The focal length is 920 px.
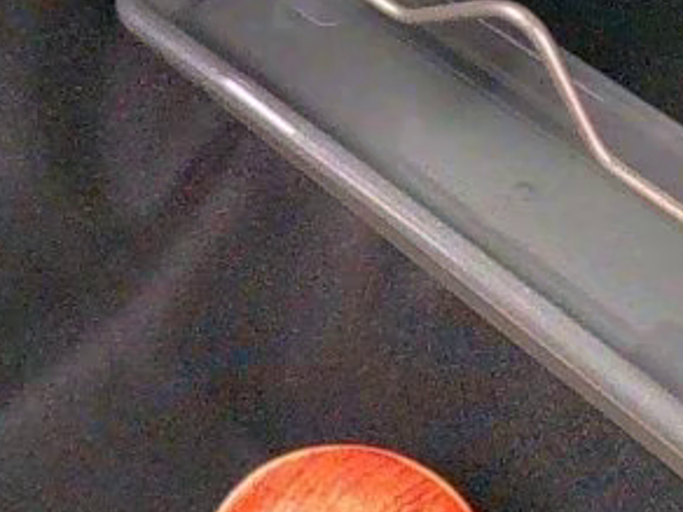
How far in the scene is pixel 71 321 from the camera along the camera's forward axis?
22.5 cm

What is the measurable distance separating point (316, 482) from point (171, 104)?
0.12 metres

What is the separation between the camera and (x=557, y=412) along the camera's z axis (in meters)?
0.22

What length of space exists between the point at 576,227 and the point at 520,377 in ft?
0.13

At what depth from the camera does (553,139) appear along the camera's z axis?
0.784ft

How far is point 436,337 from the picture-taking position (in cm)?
22.6

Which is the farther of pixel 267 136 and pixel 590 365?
pixel 267 136

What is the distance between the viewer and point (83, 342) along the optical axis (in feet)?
0.73

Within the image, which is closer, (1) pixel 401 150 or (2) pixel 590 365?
(2) pixel 590 365

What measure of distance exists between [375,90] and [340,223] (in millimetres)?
37

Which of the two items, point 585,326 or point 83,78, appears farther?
point 83,78

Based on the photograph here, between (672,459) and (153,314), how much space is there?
126mm

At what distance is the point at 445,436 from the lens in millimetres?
216

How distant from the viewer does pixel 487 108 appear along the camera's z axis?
242 mm

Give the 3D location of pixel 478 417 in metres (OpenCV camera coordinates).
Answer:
(0.032, 0.038, 0.218)

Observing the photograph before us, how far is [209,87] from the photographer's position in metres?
0.24

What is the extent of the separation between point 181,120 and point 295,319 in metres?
0.07

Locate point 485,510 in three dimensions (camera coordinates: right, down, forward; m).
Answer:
(0.032, 0.058, 0.210)

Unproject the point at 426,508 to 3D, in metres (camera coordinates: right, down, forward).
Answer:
(0.016, 0.050, 0.182)

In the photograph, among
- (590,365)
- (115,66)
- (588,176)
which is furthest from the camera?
(115,66)

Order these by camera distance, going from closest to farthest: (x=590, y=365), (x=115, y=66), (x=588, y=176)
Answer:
1. (x=590, y=365)
2. (x=588, y=176)
3. (x=115, y=66)

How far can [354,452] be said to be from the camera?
0.18 meters

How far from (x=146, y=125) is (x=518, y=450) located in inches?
5.03
